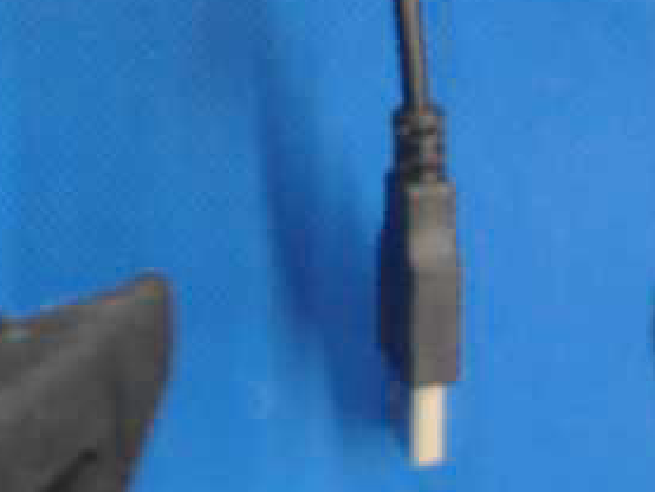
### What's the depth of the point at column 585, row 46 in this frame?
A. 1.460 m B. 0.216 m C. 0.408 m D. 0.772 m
B

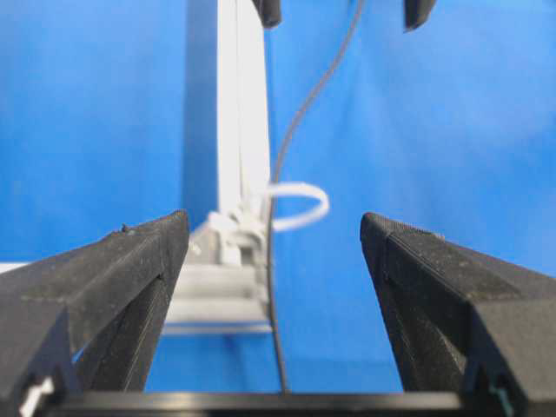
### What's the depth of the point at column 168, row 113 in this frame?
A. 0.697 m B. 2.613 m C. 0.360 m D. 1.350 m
C

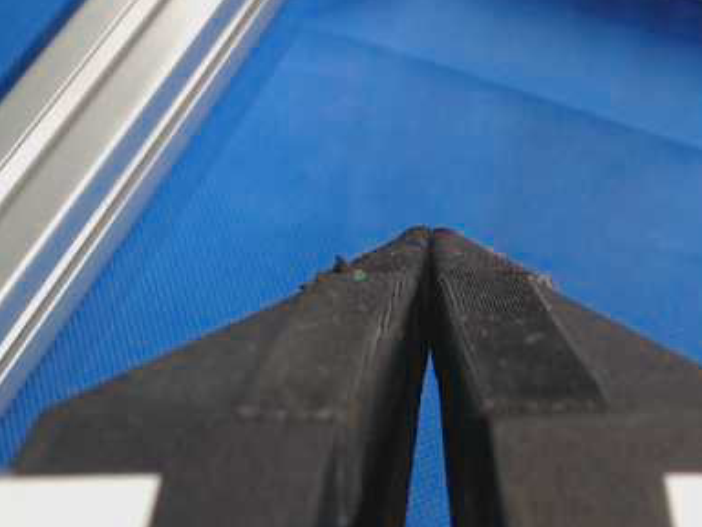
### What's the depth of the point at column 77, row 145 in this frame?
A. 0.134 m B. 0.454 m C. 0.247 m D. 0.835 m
C

